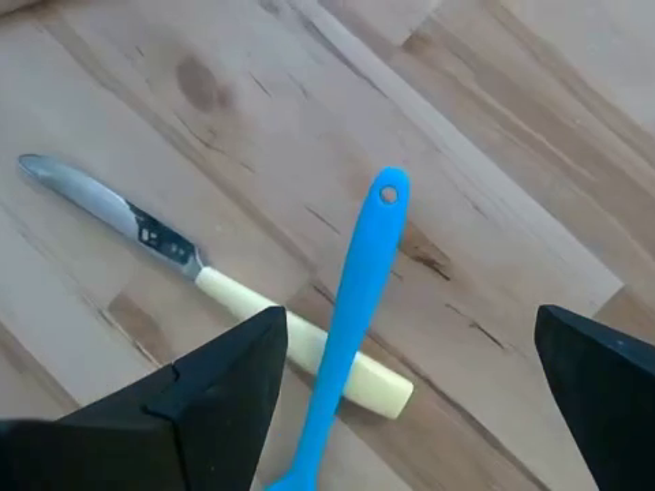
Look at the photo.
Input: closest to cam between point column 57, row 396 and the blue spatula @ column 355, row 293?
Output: the blue spatula @ column 355, row 293
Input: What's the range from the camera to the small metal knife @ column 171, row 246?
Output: around 0.217 m
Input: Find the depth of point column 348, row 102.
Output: around 0.204 m
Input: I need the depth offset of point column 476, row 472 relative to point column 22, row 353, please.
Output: around -0.048 m
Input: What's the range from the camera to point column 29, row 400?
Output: around 0.238 m
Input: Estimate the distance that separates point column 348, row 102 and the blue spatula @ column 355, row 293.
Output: around 0.090 m
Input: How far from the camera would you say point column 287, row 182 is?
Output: around 0.210 m
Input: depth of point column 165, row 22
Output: around 0.223 m
